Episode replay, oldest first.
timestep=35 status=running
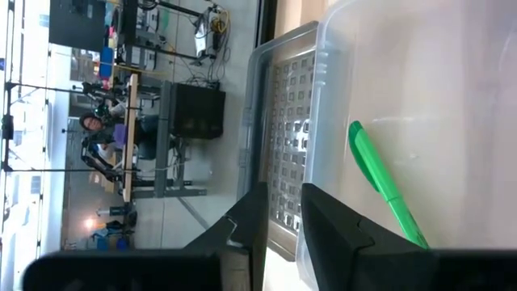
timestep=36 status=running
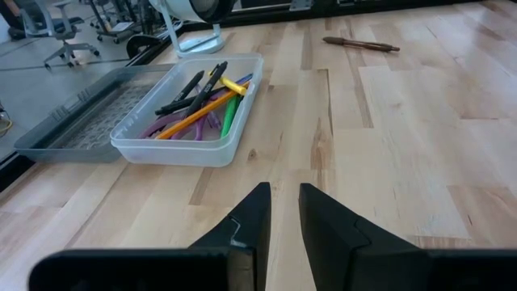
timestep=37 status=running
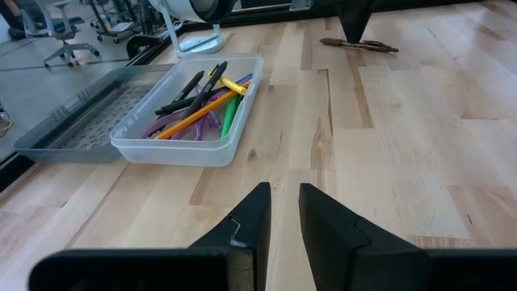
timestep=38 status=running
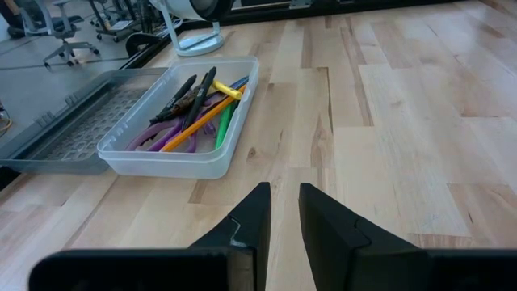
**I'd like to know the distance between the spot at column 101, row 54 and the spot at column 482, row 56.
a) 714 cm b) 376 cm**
b

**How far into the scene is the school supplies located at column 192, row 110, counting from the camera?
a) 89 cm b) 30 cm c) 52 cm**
b

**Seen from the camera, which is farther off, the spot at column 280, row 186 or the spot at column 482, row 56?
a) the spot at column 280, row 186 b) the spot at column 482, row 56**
b

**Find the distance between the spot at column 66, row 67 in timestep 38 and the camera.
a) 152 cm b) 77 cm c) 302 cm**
c

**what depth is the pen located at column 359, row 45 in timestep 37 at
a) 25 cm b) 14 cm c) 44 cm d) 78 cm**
c

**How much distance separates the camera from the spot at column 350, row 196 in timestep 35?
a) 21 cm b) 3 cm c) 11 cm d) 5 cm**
a

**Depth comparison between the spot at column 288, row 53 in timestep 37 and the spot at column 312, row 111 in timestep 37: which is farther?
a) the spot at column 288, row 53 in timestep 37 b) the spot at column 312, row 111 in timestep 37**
a

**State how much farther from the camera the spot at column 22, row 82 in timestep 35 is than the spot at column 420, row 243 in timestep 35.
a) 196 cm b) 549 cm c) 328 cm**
c

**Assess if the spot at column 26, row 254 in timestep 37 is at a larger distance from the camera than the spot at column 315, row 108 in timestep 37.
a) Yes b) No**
b

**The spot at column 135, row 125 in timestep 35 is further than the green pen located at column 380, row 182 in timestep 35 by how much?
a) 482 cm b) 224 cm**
b

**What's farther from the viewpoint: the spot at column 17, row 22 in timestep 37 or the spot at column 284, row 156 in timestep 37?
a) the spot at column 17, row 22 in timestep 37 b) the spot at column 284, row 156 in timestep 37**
a

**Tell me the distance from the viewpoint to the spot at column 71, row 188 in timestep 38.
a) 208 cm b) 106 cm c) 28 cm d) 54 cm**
c

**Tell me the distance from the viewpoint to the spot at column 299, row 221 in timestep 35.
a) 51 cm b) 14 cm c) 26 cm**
c

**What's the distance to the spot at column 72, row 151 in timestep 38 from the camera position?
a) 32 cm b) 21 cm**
a

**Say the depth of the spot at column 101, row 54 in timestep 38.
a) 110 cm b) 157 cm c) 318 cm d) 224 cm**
c

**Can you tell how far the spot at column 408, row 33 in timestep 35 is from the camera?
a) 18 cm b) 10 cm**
a

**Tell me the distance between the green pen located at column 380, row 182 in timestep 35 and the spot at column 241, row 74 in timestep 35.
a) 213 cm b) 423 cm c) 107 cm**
a

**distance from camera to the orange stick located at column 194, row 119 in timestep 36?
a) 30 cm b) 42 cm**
a

